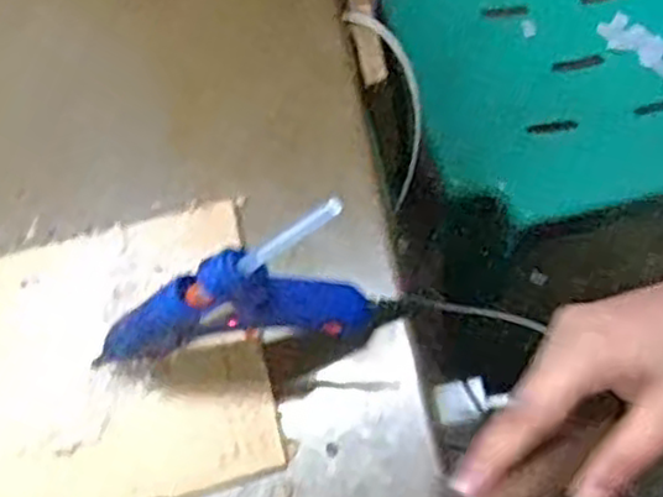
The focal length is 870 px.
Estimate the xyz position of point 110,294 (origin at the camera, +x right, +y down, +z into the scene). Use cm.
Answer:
(-12.1, 2.6, 48.4)

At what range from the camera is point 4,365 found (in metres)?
0.479

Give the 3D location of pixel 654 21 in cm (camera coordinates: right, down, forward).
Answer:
(35.0, -24.5, 92.8)

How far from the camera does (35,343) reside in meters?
0.483

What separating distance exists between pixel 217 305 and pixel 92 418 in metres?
0.110

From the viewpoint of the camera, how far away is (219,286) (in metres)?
0.396

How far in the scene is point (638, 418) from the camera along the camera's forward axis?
1.122 ft

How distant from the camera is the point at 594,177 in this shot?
917 mm

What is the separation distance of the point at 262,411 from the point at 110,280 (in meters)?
0.116

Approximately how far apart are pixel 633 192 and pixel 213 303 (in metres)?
0.640

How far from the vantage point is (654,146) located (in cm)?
90.0

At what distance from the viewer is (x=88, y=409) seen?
461 mm

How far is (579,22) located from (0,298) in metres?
0.703

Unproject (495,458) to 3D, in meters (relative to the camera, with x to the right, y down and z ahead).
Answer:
(0.064, 0.082, 0.337)

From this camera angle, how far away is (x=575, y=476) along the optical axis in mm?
345

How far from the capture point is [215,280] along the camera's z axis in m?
0.395
